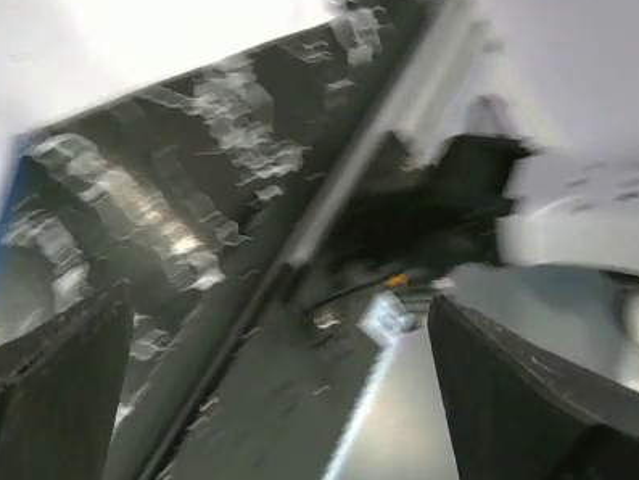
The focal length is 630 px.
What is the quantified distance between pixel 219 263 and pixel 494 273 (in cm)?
33.1

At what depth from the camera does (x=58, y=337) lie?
106 mm

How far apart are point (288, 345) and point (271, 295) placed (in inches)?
1.55

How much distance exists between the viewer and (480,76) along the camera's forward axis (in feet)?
2.249

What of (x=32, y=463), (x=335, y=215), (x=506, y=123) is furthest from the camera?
(x=506, y=123)

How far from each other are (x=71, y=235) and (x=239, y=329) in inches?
5.31

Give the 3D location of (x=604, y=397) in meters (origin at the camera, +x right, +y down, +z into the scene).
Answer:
(0.039, 0.022, 0.088)

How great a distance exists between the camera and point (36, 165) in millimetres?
358

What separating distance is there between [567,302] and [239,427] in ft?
1.535

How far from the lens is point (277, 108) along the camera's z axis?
0.488 m

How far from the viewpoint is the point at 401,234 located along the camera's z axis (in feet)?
1.510

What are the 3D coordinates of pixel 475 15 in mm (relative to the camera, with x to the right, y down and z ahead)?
(171, -247, 689)

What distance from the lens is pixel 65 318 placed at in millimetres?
118

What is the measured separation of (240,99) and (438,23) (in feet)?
0.919

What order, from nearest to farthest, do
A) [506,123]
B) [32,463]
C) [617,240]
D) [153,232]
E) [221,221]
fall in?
[32,463] → [617,240] → [153,232] → [221,221] → [506,123]

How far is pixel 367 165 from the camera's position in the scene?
53.7 cm

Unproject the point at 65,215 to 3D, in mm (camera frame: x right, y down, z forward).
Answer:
(-152, -15, 367)

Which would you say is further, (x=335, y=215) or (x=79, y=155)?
(x=335, y=215)

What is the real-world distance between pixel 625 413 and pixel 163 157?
0.372 meters

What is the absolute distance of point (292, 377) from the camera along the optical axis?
463mm

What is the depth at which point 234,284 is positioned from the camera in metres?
0.444

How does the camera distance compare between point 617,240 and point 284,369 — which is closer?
point 617,240

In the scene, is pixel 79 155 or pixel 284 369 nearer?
pixel 79 155
